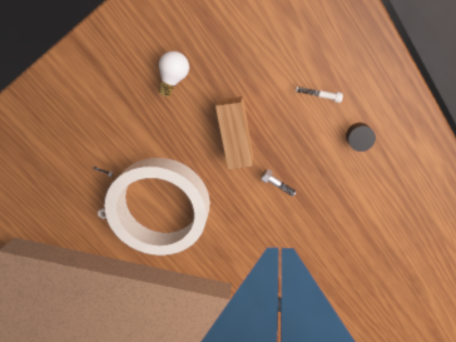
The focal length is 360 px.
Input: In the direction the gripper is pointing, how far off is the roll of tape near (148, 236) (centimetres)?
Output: Roughly 19.3cm ahead of the tips.
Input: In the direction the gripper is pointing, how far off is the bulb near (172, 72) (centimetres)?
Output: Roughly 18.8cm ahead of the tips.
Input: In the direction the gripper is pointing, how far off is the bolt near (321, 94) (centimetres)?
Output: Roughly 20.9cm ahead of the tips.
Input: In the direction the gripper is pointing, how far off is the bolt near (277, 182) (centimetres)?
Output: Roughly 20.2cm ahead of the tips.
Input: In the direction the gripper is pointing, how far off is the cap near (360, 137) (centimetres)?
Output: Roughly 20.3cm ahead of the tips.
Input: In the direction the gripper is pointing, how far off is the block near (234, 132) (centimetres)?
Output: Roughly 18.5cm ahead of the tips.
